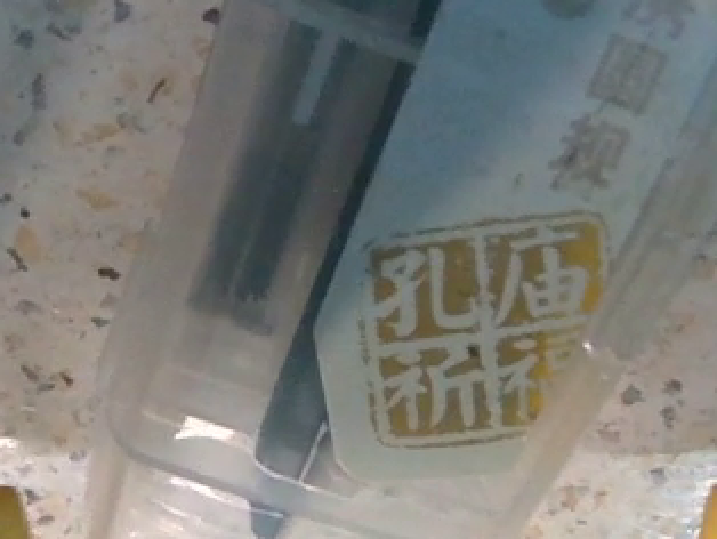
Point 542,218 is how far from point 92,266 in m? Leave out the unit.
0.048
What distance separates point 521,28 from the camera in m? Leave out the unit.
0.072
Camera distance of point 103,5 in m? Leave out the unit.
0.086
What distance separates point 140,190 from the camera in m? Leave out the unit.
0.093
distance camera point 53,69
I need it in m. Leave out the unit.
0.088
